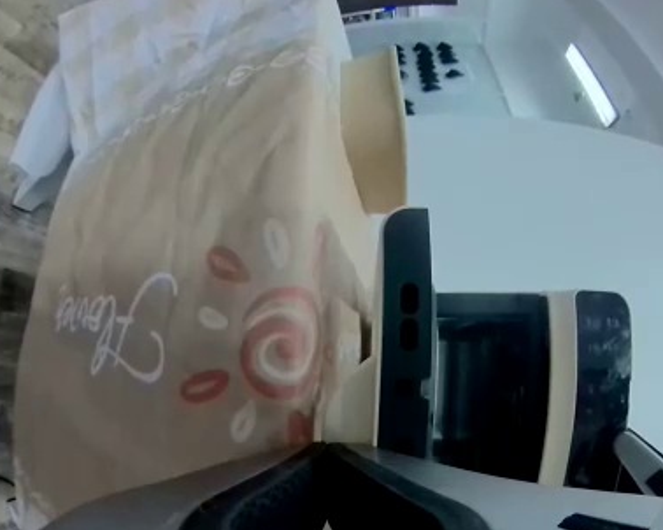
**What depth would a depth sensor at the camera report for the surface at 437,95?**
~124.9 inches

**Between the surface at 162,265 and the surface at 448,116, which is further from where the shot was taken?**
The surface at 448,116

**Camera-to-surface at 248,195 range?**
~4.6 inches

